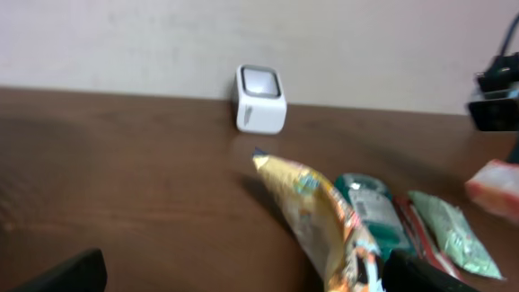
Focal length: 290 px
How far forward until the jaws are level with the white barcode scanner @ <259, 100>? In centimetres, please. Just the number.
43.2
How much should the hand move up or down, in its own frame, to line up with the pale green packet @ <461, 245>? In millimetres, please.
down: 163
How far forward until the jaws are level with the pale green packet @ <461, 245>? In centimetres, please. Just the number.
18.9
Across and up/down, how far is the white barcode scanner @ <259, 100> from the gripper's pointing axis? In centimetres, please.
right: 2.9 / down: 5.4
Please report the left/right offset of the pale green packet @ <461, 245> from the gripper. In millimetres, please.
right: 255
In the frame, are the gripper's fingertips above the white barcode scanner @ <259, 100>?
no
